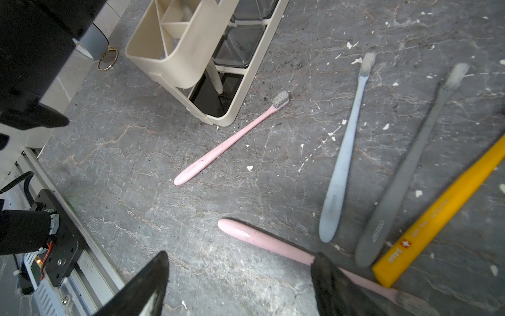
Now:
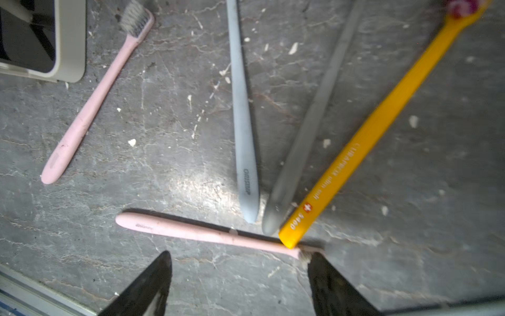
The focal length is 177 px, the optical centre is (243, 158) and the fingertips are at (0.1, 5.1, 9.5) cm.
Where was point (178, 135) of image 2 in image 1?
[287, 168]
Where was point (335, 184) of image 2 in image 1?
[432, 227]
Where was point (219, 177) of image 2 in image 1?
[316, 205]
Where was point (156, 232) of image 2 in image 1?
[251, 241]
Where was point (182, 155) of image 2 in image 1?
[287, 182]
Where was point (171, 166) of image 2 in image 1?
[275, 189]
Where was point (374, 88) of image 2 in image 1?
[458, 158]
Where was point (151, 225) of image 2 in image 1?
[247, 234]
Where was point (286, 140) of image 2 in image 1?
[380, 185]
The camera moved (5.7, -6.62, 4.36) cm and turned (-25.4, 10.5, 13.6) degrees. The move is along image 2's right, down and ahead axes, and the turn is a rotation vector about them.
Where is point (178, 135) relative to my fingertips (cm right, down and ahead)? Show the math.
In image 1: (287, 168)
Lens distortion: small
Without the rotation = (287, 168) rotated by (25.4, -10.5, -13.6) degrees = (247, 80)
Parallax in x = 247 - 178 = 69 px
Pixels from centre = 247 - 243 = 4 px
Depth = (focal length * move right - pixels from centre * move ahead) / parallax = (177 * 5.7 - 4 * 4.36) / 69 = (1008.9 - 17.44) / 69 = 991.46 / 69 = 14.4 cm
Right of the camera = (x - centre x) * depth / focal length = (178 - 243) * 14.4 / 177 = -5.3 cm
Down from the camera = (y - centre y) * depth / focal length = (135 - 158) * 14.4 / 177 = -1.9 cm
From the fingertips = (right, down, depth) - fingertips = (-5.3, -1.9, 14.4) - (0.1, 5.1, 9.5) = (-5.4, -7.0, 4.9) cm
Between the fingers? no
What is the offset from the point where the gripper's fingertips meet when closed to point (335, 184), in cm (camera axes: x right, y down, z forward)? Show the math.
In image 1: (432, 227)
Lens distortion: small
Without the rotation = (432, 227) rotated by (25.4, -10.5, -13.6) degrees = (372, 107)
Parallax in y = 107 - 184 = -77 px
Pixels from centre = 107 - 158 = -51 px
Depth = (focal length * move down - pixels from centre * move ahead) / parallax = (177 * (-6.62) - (-51) * 4.36) / (-77) = (-1171.74 - (-222.36)) / (-77) = -949.38 / (-77) = 12.3 cm
Right of the camera = (x - centre x) * depth / focal length = (335 - 243) * 12.3 / 177 = 6.4 cm
Down from the camera = (y - centre y) * depth / focal length = (184 - 158) * 12.3 / 177 = 1.8 cm
From the fingertips = (right, down, depth) - fingertips = (6.4, 1.8, 12.3) - (0.1, 5.1, 9.5) = (6.3, -3.3, 2.8) cm
Between the fingers? no
